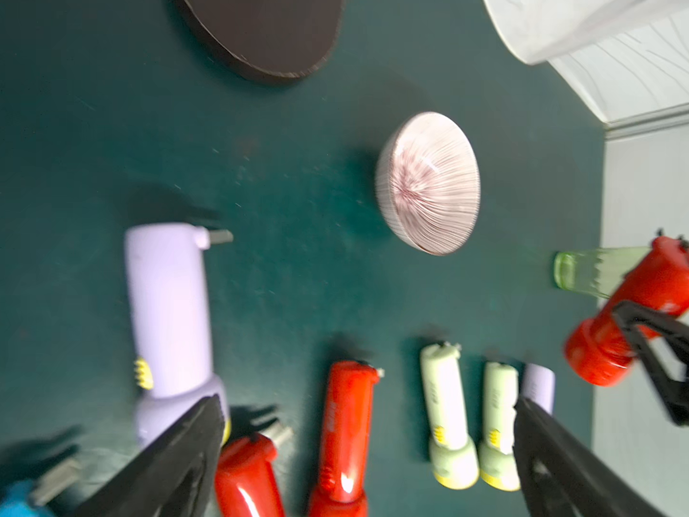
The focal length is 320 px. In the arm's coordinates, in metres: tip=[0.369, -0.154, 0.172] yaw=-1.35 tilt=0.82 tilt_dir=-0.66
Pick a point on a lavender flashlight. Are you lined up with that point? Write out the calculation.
Lavender flashlight: at (170, 307)
Going straight down, the gripper lands at: (217, 318)
Gap right in the image ≈ -0.032 m
Gap up in the image ≈ 0.016 m
Image right, in the arm's axes = (cos(yaw), sin(yaw)) = (cos(-1.35), sin(-1.35)) = (0.219, -0.976)
Image up, in the arm's axes = (-sin(yaw), cos(yaw)) = (0.976, 0.219)
Move = gap right * image right + gap up * image up = -0.032 * (0.219, -0.976) + 0.016 * (0.976, 0.219) = (0.009, 0.035) m
Goal = tip + move = (0.369, -0.154) + (0.009, 0.035) = (0.378, -0.119) m
Distance to move = sqrt(0.009^2 + 0.035^2) = 0.036 m
Lined up (within 0.02 m)? 0.036 >= 0.02, so no
